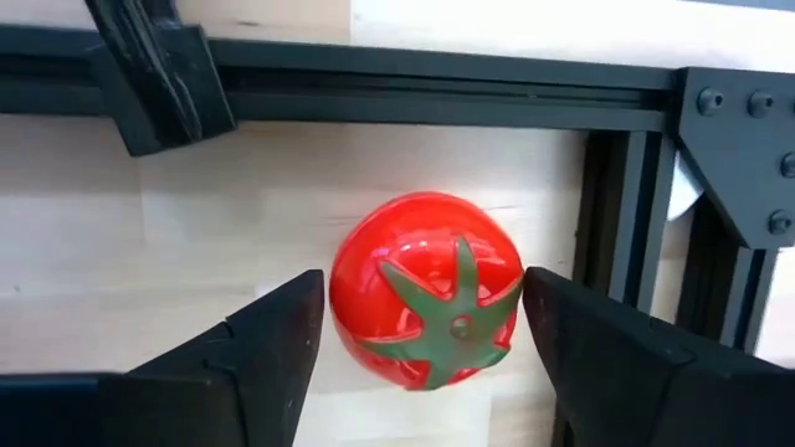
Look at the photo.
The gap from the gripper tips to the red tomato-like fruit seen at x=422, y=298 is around 10 millimeters.
